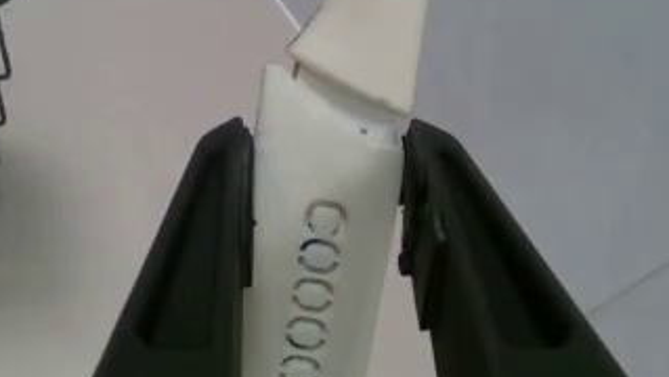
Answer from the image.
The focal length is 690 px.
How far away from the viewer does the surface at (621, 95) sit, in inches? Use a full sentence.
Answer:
In this image, the depth of the surface at (621, 95) is roughly 20.0 inches.
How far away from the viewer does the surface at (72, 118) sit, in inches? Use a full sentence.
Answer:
In this image, the depth of the surface at (72, 118) is roughly 18.6 inches.
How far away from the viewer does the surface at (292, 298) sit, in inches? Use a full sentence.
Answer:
In this image, the depth of the surface at (292, 298) is roughly 4.8 inches.
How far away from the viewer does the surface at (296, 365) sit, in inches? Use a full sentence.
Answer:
In this image, the depth of the surface at (296, 365) is roughly 5.0 inches.
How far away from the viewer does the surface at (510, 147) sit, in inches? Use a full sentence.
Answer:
In this image, the depth of the surface at (510, 147) is roughly 23.1 inches.
